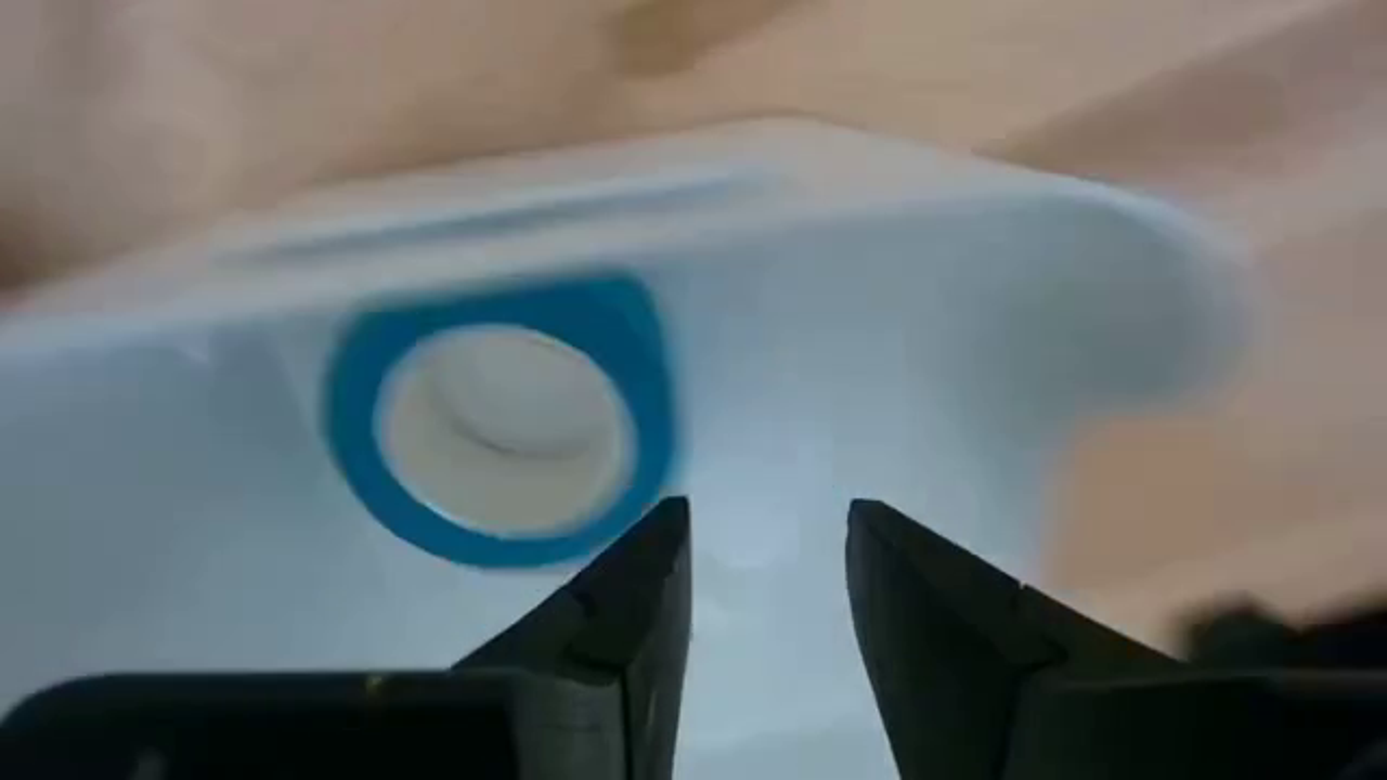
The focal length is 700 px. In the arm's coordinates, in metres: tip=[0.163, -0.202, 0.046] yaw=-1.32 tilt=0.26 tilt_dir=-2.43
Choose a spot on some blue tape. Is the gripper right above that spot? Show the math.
Blue tape: pixel (594, 313)
Where the gripper would land: (721, 363)
Offset right in the image ≈ -0.025 m
Offset up in the image ≈ 0.014 m
Image right, in the arm's axes = (cos(yaw), sin(yaw)) = (cos(-1.32), sin(-1.32)) = (0.248, -0.969)
Image up, in the arm's axes = (-sin(yaw), cos(yaw)) = (0.969, 0.248)
Move = offset right × image right + offset up × image up = -0.025 × (0.248, -0.969) + 0.014 × (0.969, 0.248) = (0.007, 0.028) m
Goal = tip + move = (0.163, -0.202) + (0.007, 0.028) = (0.170, -0.174) m
Distance to move = √(0.007² + 0.028²) = 0.029 m
Lined up (within 0.02 m)? 0.029 ≥ 0.02, so no
